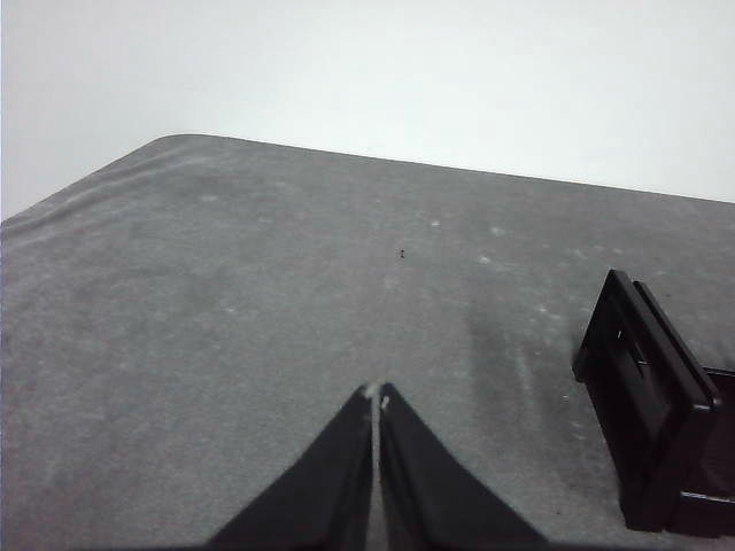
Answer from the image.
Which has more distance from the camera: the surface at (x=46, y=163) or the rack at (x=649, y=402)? surface at (x=46, y=163)
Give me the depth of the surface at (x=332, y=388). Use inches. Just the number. 12.4
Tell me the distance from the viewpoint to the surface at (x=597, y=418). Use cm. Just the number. 31.4
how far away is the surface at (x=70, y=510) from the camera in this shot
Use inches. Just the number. 9.1
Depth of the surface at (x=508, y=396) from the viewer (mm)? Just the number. 323
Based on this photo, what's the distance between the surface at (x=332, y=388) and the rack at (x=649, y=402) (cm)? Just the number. 17.0
